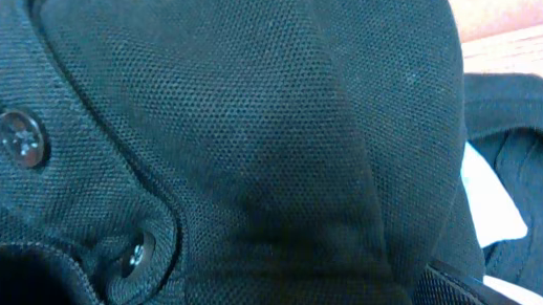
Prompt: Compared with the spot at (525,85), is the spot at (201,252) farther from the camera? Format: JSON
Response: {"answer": false}

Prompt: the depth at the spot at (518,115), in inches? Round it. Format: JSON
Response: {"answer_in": 6}

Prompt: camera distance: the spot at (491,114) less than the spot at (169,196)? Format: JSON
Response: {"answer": false}

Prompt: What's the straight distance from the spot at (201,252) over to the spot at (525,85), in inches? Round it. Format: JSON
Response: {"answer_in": 6}

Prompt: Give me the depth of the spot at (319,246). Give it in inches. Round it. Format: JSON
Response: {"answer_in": 3}

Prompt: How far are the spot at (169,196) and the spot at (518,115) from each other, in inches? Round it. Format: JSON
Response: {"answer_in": 6}

